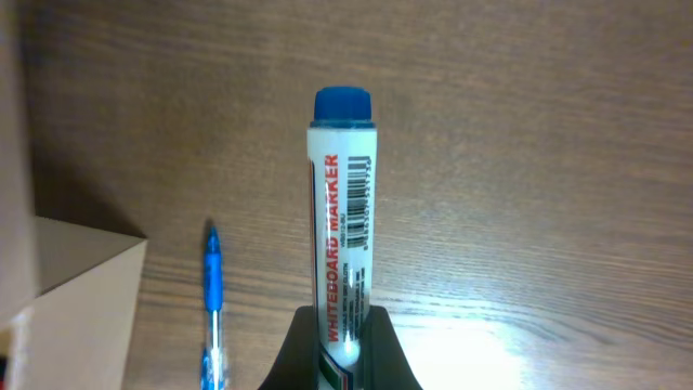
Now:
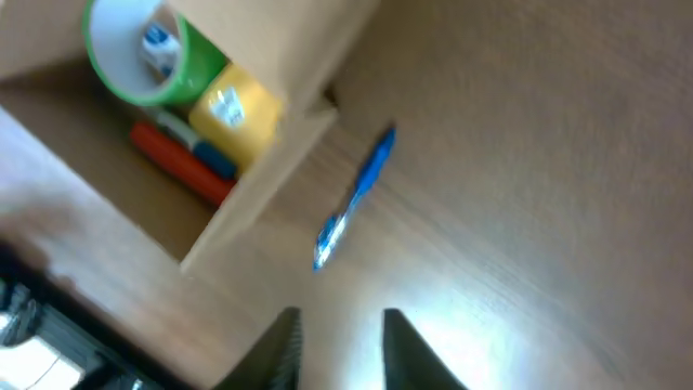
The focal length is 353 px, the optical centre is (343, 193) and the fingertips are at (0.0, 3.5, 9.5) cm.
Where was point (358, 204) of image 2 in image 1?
[223, 322]
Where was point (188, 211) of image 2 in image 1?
out of view
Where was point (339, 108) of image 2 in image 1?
[148, 238]
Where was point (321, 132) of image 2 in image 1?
[140, 271]
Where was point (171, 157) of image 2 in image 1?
out of view
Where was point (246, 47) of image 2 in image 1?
out of view
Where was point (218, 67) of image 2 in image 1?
out of view
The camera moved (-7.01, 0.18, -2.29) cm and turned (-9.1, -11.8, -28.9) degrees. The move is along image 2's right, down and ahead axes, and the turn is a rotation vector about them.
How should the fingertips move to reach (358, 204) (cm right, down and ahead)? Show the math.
Match in image 1: (223, 322)
Lens distortion: small
Without the rotation = (223, 322) rotated by (9.1, 11.8, 28.9) degrees = (270, 208)
Parallax in x = 270 − 358 = -88 px
Pixels from centre = 270 − 343 = -73 px
Depth = (focal length × move right − pixels from centre × move ahead) / parallax = (353 × (-7.01) − (-73) × (-2.29)) / (-88) = (-2474.53 − 167.17) / (-88) = -2641.7 / (-88) = 30.0 cm
Right of the camera = (x − centre x) × depth / focal length = (358 − 343) × 30.0 / 353 = 1.3 cm
Down from the camera = (y − centre y) × depth / focal length = (204 − 193) × 30.0 / 353 = 0.9 cm
From the fingertips = (right, down, depth) − fingertips = (1.3, 0.9, 30.0) − (0.0, 3.5, 9.5) = (1.3, -2.6, 20.5) cm
Between the fingers? no
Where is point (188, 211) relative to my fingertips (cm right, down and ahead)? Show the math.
Match in image 1: out of view, so can't triangulate
Depth ≈ 27.8 cm
Right of the camera = (x − centre x) × depth / focal length = (188 − 343) × 27.8 / 353 = -12.2 cm
Down from the camera = (y − centre y) × depth / focal length = (211 − 193) × 27.8 / 353 = 1.4 cm
From the fingertips = (right, down, depth) − fingertips = (-12.2, 1.4, 27.8) − (0.0, 3.5, 9.5) = (-12.2, -2.1, 18.3) cm
Between the fingers? no
